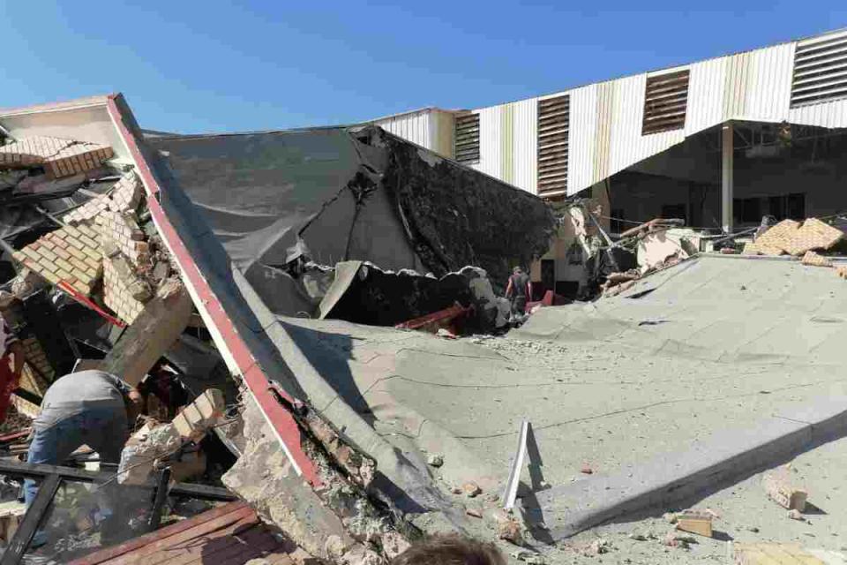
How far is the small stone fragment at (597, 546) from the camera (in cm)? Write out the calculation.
Endpoints: (582, 549), (608, 545)
Physical size ~ 10.1 cm
Size in the image = sqrt((608 - 582)**2 + (549 - 545)**2) = 26 px
Focal length ~ 580 px
Depth = focal length * physical size / size in the image = 580 * 10.1 / 26 = 225.3 cm
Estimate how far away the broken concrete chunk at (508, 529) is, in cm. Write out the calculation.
Endpoints: (508, 510), (508, 542)
Physical size ~ 12.0 cm
Size in the image = 542 - 510 = 32 px
Depth = focal length * physical size / size in the image = 580 * 12.0 / 32 = 217.5 cm
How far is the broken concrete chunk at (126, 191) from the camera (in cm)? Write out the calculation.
Endpoints: (126, 172), (126, 211)
Physical size ~ 33.0 cm
Size in the image = 211 - 172 = 39 px
Depth = focal length * physical size / size in the image = 580 * 33.0 / 39 = 490.8 cm
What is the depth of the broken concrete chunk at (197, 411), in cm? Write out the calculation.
Endpoints: (178, 434), (224, 397)
Physical size ~ 29.2 cm
Size in the image = sqrt((224 - 178)**2 + (434 - 397)**2) = 59 px
Depth = focal length * physical size / size in the image = 580 * 29.2 / 59 = 287.1 cm
